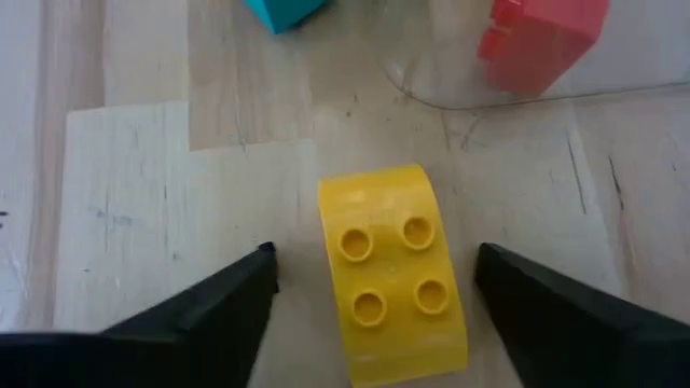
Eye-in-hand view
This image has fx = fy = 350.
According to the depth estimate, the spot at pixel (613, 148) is 0.113 m from the camera.
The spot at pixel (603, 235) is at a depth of 0.108 m.
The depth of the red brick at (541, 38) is 0.093 m.
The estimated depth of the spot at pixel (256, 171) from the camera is 0.115 m.
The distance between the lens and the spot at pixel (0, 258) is 0.112 m.
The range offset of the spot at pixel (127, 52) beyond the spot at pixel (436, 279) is 0.039 m.
